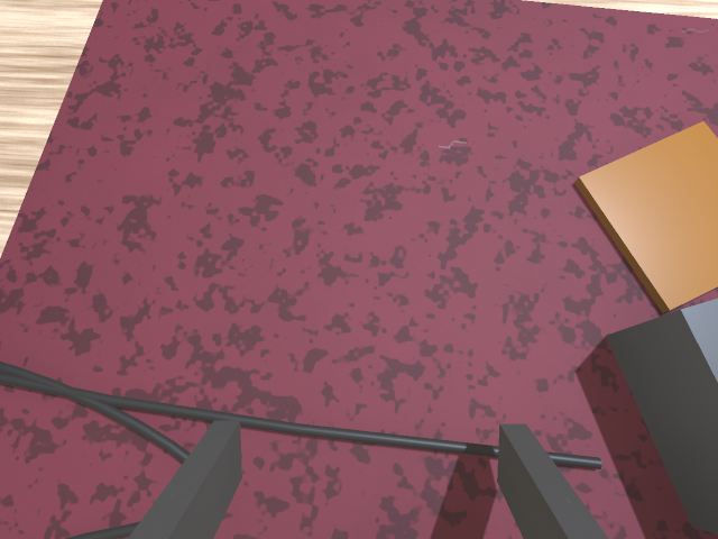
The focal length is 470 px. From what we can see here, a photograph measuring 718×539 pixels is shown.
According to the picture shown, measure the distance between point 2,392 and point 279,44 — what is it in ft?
0.50

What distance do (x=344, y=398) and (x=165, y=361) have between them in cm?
5.7

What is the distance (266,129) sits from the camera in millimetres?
169

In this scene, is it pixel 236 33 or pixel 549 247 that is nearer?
pixel 549 247

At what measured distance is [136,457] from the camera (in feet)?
0.45

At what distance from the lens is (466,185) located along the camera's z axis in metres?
0.16

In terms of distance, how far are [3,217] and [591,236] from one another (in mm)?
200

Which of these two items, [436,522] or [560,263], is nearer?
[436,522]

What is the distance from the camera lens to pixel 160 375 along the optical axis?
14.4cm

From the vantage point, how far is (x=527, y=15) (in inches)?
7.17

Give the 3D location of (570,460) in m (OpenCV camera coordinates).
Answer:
(0.059, 0.053, 0.131)

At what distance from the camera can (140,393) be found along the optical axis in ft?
0.47

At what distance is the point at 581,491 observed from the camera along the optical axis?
13.1 cm

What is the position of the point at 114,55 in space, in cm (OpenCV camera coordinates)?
(-9.4, -8.3, 18.1)

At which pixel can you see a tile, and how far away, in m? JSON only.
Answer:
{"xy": [663, 212], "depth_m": 0.152}

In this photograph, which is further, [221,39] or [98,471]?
[221,39]

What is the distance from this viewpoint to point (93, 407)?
0.455 feet

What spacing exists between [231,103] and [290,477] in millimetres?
130
